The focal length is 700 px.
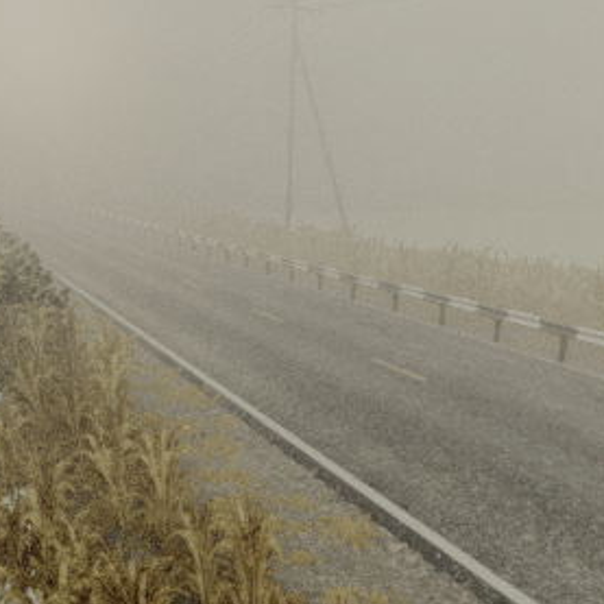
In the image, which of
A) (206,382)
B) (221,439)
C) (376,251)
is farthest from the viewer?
(376,251)

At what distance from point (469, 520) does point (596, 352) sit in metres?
10.0

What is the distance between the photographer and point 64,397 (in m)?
10.1

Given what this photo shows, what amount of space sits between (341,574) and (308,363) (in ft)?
24.6

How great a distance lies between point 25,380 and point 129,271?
54.3 ft

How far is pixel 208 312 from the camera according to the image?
1988 cm

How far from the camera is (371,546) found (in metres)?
8.23

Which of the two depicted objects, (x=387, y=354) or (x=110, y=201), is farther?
(x=110, y=201)

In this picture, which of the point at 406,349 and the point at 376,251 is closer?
the point at 406,349

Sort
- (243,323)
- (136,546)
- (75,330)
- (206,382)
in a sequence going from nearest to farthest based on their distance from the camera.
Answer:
1. (136,546)
2. (75,330)
3. (206,382)
4. (243,323)

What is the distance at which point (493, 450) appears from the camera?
1067 centimetres

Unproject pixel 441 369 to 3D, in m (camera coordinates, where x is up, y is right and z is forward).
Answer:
(-1.45, 2.85, 14.71)

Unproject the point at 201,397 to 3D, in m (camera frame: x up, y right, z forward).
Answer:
(-1.85, -1.93, 13.03)

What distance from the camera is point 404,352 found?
16.0m

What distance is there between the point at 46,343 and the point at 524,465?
9.22 m

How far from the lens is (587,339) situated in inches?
603

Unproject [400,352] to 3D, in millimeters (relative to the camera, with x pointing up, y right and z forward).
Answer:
(-1183, 2170, 16001)

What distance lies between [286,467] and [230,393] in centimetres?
321

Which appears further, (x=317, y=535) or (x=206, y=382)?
(x=206, y=382)
